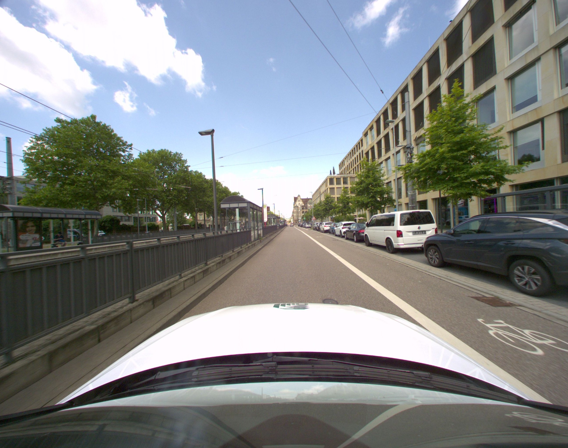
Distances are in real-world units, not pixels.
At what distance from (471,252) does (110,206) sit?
4190 cm

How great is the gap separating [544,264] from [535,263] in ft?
0.66

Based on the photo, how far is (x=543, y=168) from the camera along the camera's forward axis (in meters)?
12.9

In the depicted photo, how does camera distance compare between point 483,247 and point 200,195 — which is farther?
point 200,195

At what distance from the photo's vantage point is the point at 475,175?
10.6 metres

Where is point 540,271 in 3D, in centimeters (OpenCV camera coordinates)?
(474, 90, 399)

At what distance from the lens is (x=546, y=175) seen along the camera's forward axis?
1278 centimetres

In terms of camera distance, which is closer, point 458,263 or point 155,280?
point 155,280

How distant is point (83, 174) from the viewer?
2437cm

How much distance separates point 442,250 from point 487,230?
1.46m

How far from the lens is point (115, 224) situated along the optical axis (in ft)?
142

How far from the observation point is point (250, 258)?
9341 millimetres

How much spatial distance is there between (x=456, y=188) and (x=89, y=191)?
1427 inches

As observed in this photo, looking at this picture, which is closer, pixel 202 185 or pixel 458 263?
pixel 458 263

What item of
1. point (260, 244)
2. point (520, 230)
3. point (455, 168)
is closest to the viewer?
point (520, 230)

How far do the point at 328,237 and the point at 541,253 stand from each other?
19235 millimetres

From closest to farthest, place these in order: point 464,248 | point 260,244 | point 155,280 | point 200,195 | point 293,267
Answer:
point 155,280 < point 464,248 < point 293,267 < point 260,244 < point 200,195

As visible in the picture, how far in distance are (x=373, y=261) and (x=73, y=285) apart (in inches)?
324

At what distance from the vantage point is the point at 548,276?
391 centimetres

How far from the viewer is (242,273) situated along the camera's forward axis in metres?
6.61

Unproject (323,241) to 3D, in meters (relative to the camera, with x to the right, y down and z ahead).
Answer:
(2.91, 1.56, 17.50)

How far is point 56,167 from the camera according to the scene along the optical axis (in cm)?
2419

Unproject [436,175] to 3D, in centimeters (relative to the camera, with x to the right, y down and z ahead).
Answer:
(921, -292, 1320)
